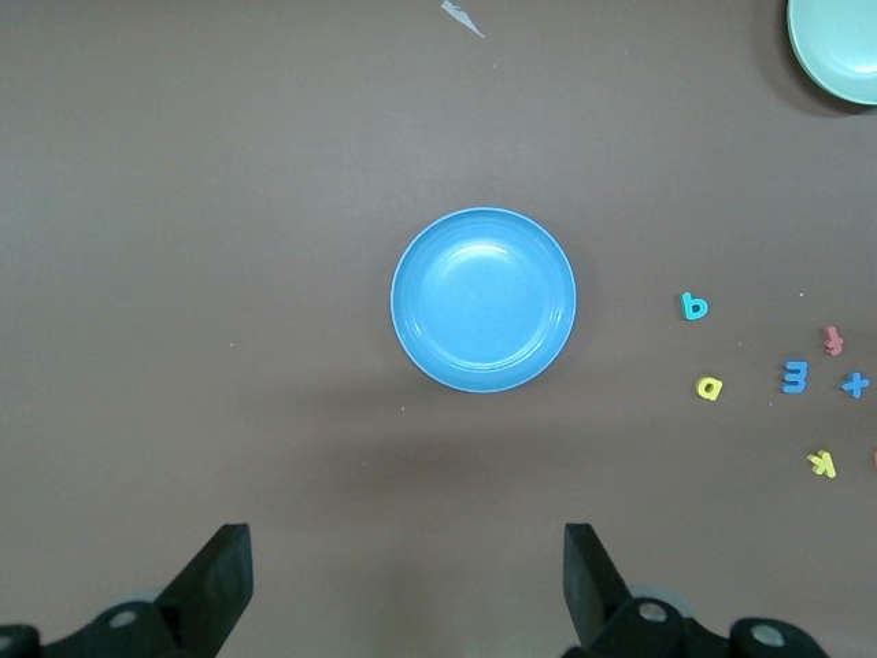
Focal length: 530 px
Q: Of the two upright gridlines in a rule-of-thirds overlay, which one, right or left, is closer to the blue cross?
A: Right
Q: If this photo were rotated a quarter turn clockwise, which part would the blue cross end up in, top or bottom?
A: Bottom
